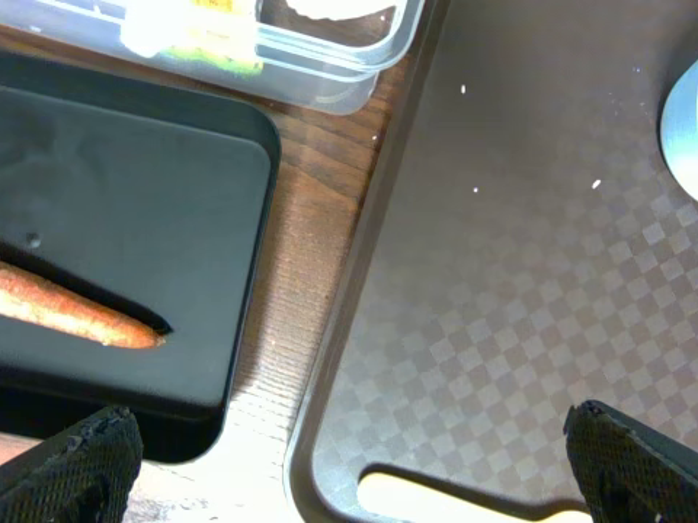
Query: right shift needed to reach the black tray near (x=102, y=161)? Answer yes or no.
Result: no
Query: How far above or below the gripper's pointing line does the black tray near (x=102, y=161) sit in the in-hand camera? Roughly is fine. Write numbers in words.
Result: up by four millimetres
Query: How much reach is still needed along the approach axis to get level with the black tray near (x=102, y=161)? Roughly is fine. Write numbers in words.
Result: two hundred two millimetres
